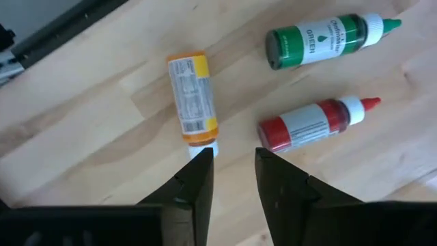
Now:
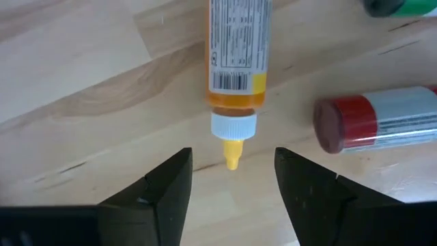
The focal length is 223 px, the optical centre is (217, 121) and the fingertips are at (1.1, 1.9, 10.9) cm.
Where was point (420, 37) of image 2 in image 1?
[309, 72]
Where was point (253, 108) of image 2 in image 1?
[214, 138]
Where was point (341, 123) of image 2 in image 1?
[267, 136]
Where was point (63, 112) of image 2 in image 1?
[92, 163]
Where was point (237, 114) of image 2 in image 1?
[203, 143]
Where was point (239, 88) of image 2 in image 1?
[199, 129]
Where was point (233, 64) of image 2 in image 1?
[192, 116]
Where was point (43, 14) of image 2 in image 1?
[73, 104]
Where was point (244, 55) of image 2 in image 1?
[197, 111]
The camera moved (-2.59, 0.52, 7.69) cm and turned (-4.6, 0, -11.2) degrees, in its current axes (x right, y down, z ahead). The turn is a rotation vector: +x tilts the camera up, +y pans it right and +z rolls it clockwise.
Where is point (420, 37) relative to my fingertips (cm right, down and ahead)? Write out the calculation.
In image 1: (309, 72)
Lens distortion: small
Corrected for the turn = (309, 72) rotated by (4.6, 0, 11.2) degrees = (320, 72)
Disparity in x = 320 - 420 = -100 px
Pixels from centre = 320 - 217 = 103 px
Depth = (focal length * move right - pixels from centre * move ahead) / disparity = (223 * (-2.59) - 103 * 7.69) / (-100) = (-577.57 - 792.07) / (-100) = -1369.64 / (-100) = 13.7 cm
Right of the camera = (x - centre x) * depth / focal length = (420 - 217) * 13.7 / 223 = 12.5 cm
Down from the camera = (y - centre y) * depth / focal length = (37 - 121) * 13.7 / 223 = -5.2 cm
From the fingertips = (right, down, depth) - fingertips = (12.5, -5.2, 13.7) - (1.1, 1.9, 10.9) = (11.4, -7.1, 2.8) cm
Is that point where the fingertips would close? no
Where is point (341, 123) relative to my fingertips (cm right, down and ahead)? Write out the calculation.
In image 1: (267, 136)
Lens distortion: small
Corrected for the turn = (267, 136) rotated by (4.6, 0, 11.2) degrees = (265, 128)
Disparity in x = 265 - 341 = -76 px
Pixels from centre = 265 - 217 = 48 px
Depth = (focal length * move right - pixels from centre * move ahead) / disparity = (223 * (-2.59) - 48 * 7.69) / (-76) = (-577.57 - 369.12) / (-76) = -946.69 / (-76) = 12.5 cm
Right of the camera = (x - centre x) * depth / focal length = (341 - 217) * 12.5 / 223 = 7.0 cm
Down from the camera = (y - centre y) * depth / focal length = (123 - 121) * 12.5 / 223 = 0.1 cm
From the fingertips = (right, down, depth) - fingertips = (7.0, 0.1, 12.5) - (1.1, 1.9, 10.9) = (5.9, -1.8, 1.6) cm
Is that point where the fingertips would close? no
